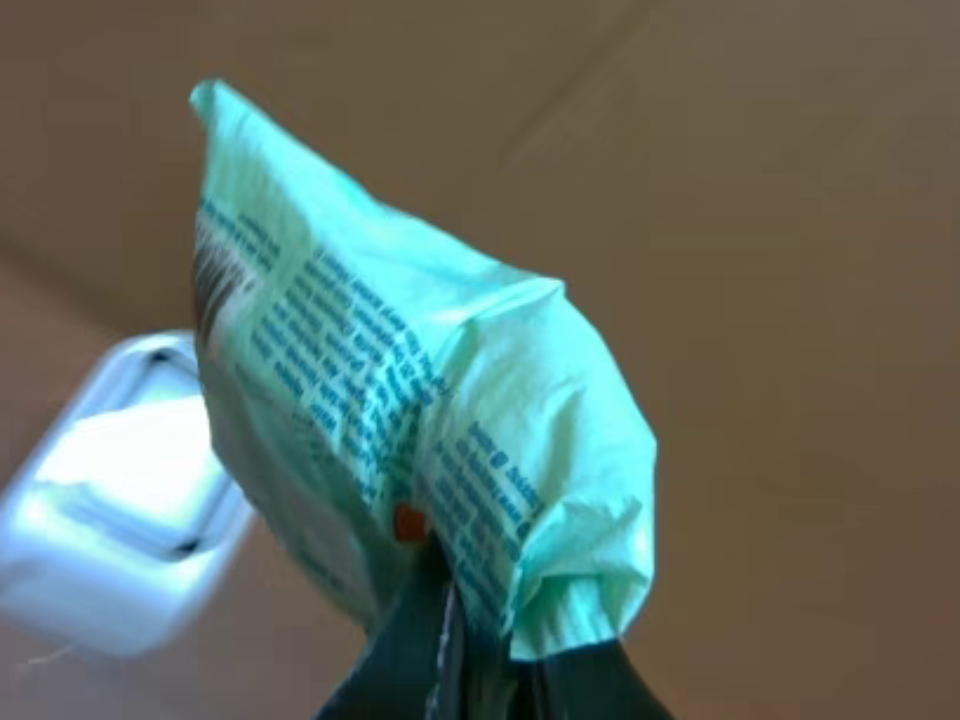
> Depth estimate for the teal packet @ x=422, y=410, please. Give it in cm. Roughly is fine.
9 centimeters.
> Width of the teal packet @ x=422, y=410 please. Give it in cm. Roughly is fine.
5 centimeters.
